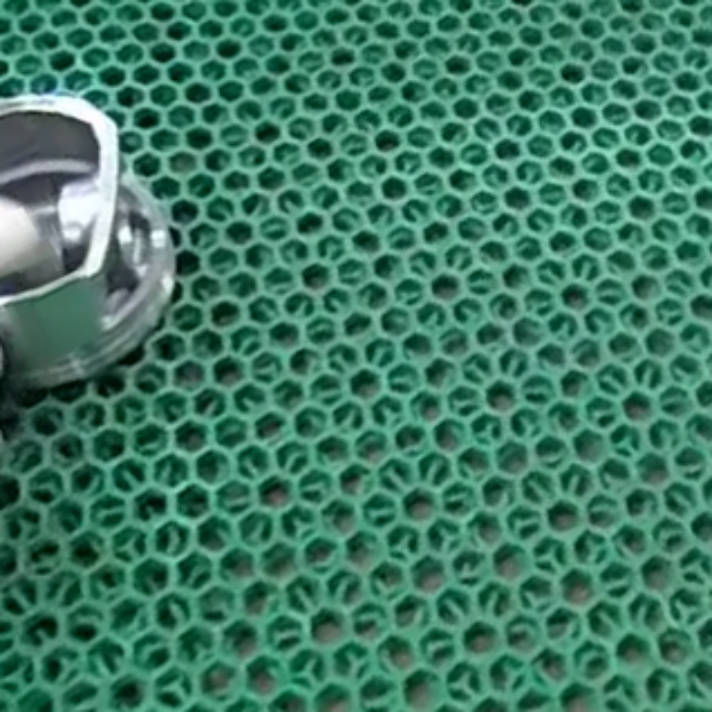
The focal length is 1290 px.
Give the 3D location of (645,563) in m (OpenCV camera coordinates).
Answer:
(0.084, 0.060, 0.377)

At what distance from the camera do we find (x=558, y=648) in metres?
0.369

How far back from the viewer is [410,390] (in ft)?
1.341

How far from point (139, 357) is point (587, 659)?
164 millimetres

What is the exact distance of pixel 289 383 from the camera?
413 mm

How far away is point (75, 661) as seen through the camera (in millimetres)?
376

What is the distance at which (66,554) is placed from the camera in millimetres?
390

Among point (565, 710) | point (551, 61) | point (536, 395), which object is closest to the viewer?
point (565, 710)

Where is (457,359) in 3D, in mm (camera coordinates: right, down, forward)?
(32, 1, 412)

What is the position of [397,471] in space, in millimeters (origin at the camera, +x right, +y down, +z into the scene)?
(13, 34, 397)

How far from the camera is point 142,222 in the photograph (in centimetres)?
41.9

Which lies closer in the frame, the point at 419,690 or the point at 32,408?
the point at 419,690

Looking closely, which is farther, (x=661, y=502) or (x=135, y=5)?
(x=135, y=5)

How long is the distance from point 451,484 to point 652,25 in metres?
0.196

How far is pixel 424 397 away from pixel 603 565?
0.246 ft

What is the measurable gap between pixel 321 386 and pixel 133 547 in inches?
2.80

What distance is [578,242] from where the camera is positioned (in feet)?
1.402

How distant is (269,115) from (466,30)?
0.080m

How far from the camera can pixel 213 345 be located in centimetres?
42.0

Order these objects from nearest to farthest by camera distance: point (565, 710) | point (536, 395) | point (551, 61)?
point (565, 710)
point (536, 395)
point (551, 61)

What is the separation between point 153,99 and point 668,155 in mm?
184

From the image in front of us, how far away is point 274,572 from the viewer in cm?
38.6

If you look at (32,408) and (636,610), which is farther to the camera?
(32,408)
